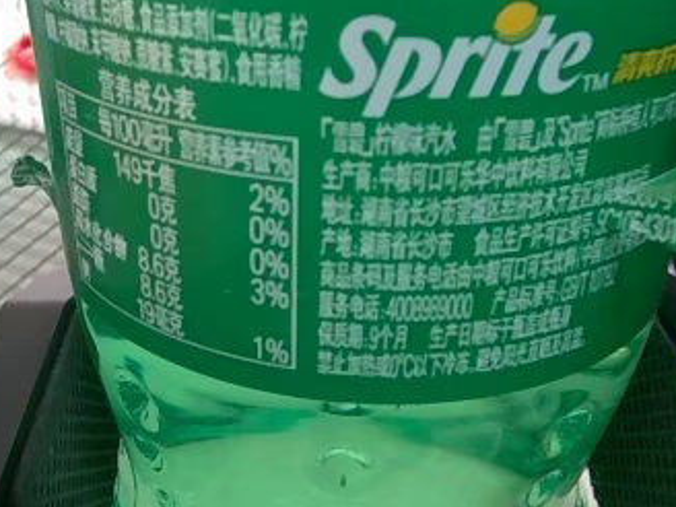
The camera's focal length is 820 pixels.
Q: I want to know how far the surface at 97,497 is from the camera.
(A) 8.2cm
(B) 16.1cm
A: (A) 8.2cm
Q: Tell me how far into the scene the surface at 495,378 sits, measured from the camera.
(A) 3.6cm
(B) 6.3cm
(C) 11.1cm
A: (B) 6.3cm
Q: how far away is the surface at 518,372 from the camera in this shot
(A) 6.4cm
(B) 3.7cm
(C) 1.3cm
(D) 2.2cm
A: (A) 6.4cm
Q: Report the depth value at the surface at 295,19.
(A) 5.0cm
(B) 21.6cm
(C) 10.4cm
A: (A) 5.0cm
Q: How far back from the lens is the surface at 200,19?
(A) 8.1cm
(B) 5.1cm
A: (B) 5.1cm
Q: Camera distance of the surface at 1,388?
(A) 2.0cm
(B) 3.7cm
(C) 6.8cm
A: (C) 6.8cm
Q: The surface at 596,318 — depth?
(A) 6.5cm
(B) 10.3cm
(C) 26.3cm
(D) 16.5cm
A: (A) 6.5cm
